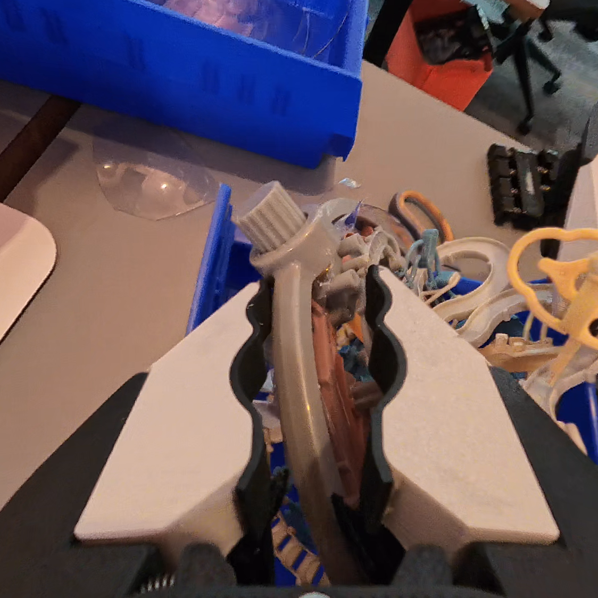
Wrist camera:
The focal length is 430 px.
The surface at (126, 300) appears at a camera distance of 284 mm.
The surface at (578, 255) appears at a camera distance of 136 mm.
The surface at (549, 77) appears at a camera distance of 2206 mm.
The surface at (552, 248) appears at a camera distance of 165 mm.
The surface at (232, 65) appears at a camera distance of 274 mm.
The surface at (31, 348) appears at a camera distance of 259 mm.
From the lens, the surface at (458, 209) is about 387 mm away.
